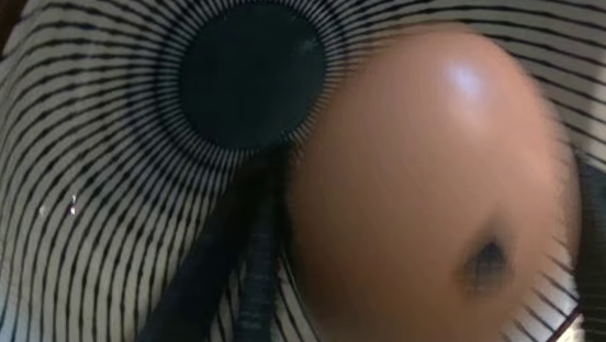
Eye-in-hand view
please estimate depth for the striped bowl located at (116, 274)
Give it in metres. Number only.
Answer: 0.119
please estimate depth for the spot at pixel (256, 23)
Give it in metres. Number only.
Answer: 0.128
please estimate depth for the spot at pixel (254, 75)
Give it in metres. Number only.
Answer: 0.134
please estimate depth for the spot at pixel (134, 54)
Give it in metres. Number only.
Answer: 0.117
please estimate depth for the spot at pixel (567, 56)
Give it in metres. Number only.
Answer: 0.121
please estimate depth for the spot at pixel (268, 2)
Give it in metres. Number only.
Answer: 0.126
